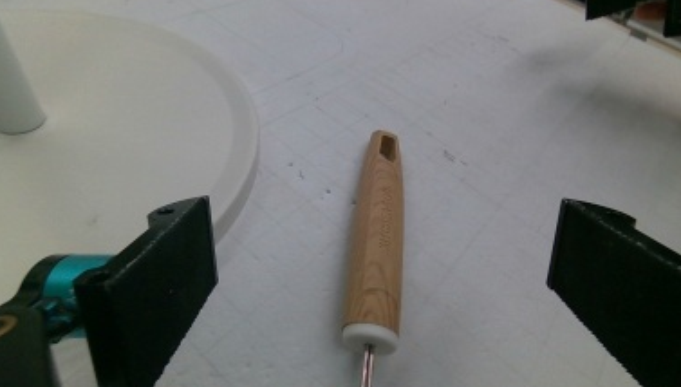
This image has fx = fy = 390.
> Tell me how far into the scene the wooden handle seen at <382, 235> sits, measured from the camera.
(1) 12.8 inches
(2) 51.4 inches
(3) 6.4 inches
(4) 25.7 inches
(3)
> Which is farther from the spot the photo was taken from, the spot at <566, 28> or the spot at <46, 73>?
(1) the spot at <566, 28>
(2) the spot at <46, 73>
(1)
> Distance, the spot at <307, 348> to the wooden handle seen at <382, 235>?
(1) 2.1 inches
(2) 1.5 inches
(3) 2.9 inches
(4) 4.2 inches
(1)
